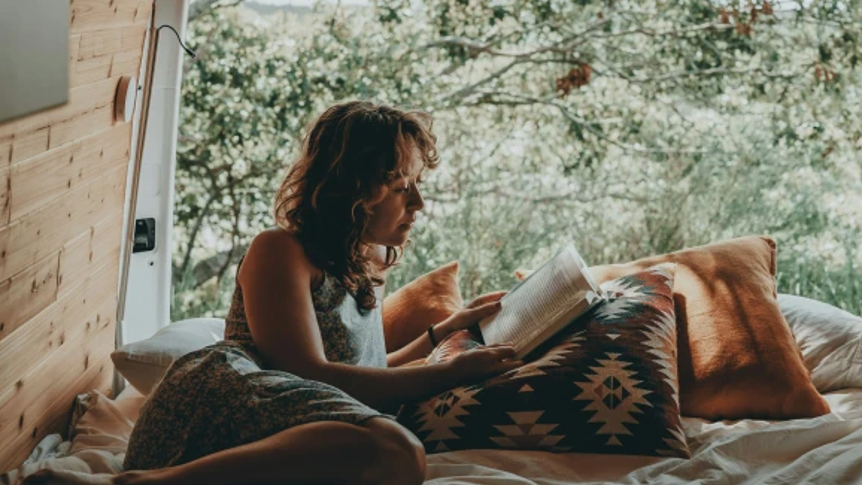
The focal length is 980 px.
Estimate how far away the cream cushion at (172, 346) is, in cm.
271.3
